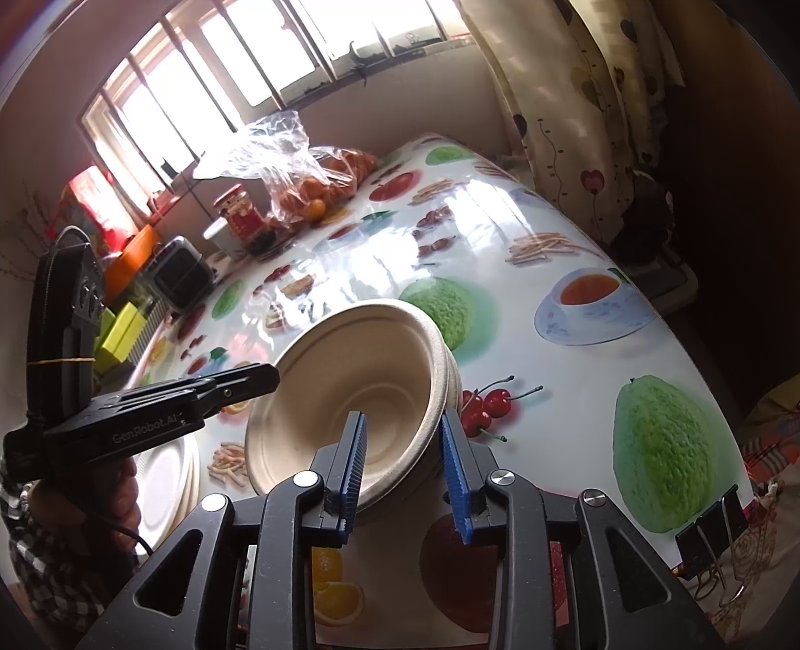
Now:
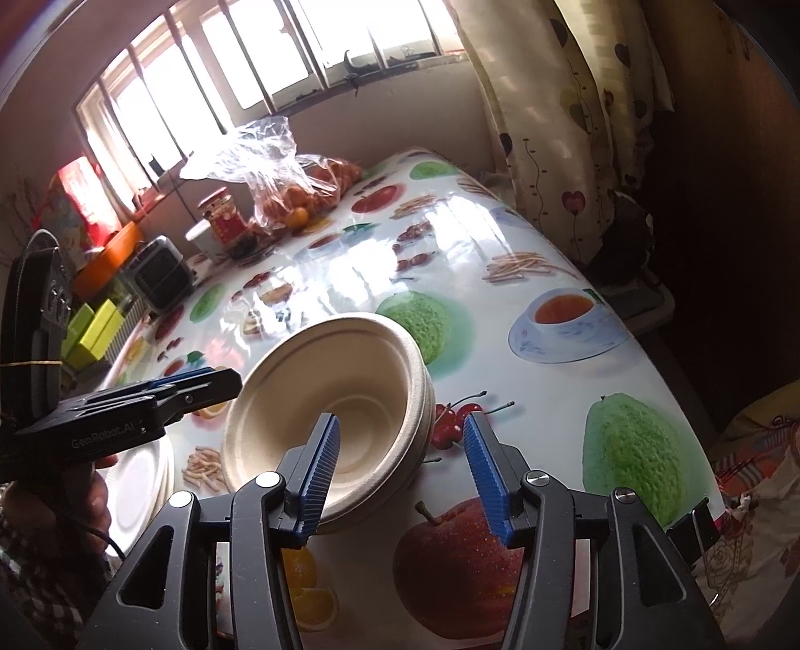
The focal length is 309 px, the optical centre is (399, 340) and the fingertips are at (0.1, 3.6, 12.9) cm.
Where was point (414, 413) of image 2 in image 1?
[437, 399]
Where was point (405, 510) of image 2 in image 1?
[432, 501]
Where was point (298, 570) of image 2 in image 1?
[324, 564]
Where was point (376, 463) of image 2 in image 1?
[400, 452]
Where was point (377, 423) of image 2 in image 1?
[402, 411]
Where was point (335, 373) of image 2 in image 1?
[359, 362]
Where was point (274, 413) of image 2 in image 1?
[299, 405]
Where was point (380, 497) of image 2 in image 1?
[407, 488]
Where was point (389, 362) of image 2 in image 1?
[412, 348]
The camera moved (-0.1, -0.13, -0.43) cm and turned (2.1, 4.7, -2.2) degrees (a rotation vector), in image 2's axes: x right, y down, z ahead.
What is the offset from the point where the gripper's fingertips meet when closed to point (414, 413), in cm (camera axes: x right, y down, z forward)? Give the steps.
Same point in image 1: (437, 399)
Lens distortion: small
Without the rotation = (437, 399) rotated by (-2.1, -4.7, 2.2) degrees = (409, 411)
Shift in x = 409 - 414 = -5 px, too small to triangulate
Depth ≈ 13.4 cm
Right of the camera = (x - centre x) × depth / focal length = (414 - 399) × 13.4 / 309 = 0.7 cm
Down from the camera = (y - centre y) × depth / focal length = (413 - 340) × 13.4 / 309 = 3.2 cm
From the fingertips = (right, down, depth) - fingertips = (0.7, 3.2, 13.4) - (0.1, 3.6, 12.9) = (0.6, -0.4, 0.5) cm
Between the fingers? maybe
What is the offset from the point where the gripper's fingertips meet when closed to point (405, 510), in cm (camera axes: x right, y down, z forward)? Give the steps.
Same point in image 1: (432, 501)
Lens distortion: too large to triangulate
Depth ≈ 16.1 cm
Right of the camera ≈ 0.3 cm
Down from the camera ≈ 10.0 cm
From the fingertips = (right, down, depth) - fingertips = (0.3, 10.0, 16.1) - (0.1, 3.6, 12.9) = (0.2, 6.4, 3.2) cm
Between the fingers? no
